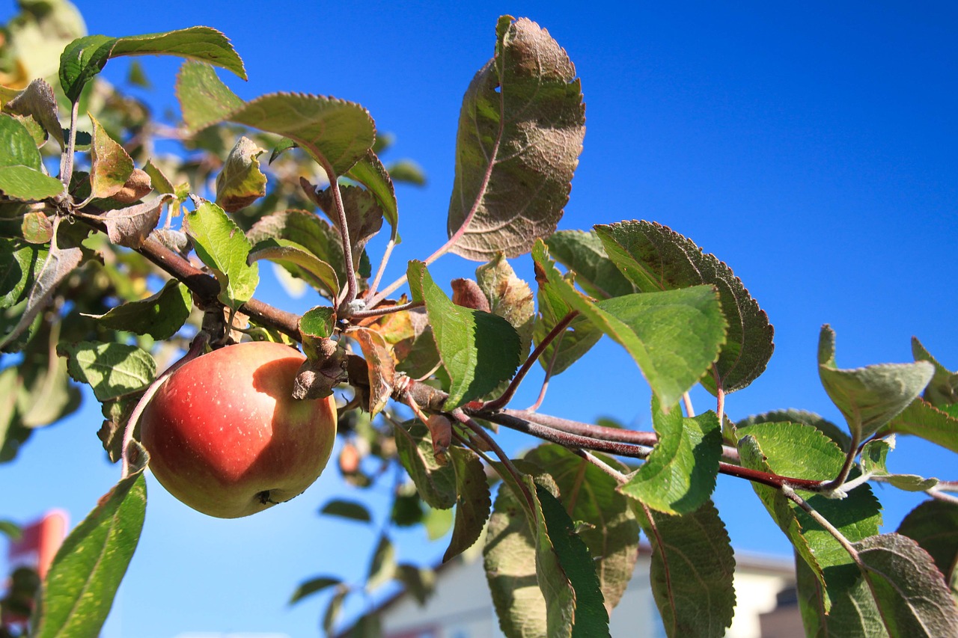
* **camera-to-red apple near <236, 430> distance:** 37.9 cm
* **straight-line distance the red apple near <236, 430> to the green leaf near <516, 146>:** 15.4 cm
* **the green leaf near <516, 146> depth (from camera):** 44.0 cm
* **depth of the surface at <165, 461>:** 38.5 cm
